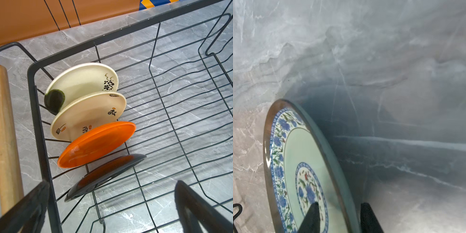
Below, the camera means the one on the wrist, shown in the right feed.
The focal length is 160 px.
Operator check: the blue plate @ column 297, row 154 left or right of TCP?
Left
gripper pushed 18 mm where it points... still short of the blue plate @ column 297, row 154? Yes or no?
Yes
